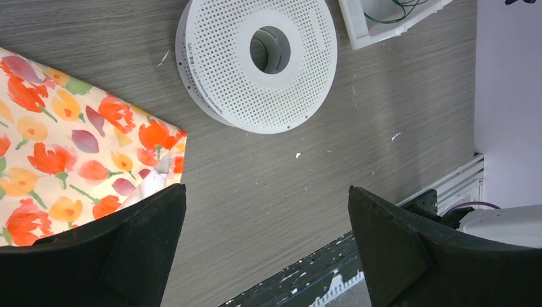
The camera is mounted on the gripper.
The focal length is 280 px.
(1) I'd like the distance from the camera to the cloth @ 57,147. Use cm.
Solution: roughly 29.2cm
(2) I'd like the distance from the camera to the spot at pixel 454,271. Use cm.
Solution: roughly 6.3cm
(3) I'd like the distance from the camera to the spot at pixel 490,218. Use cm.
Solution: roughly 43.4cm
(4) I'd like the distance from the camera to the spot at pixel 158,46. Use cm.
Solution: roughly 33.0cm
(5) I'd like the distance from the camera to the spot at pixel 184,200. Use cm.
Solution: roughly 14.4cm
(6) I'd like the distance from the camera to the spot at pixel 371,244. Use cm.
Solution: roughly 11.4cm
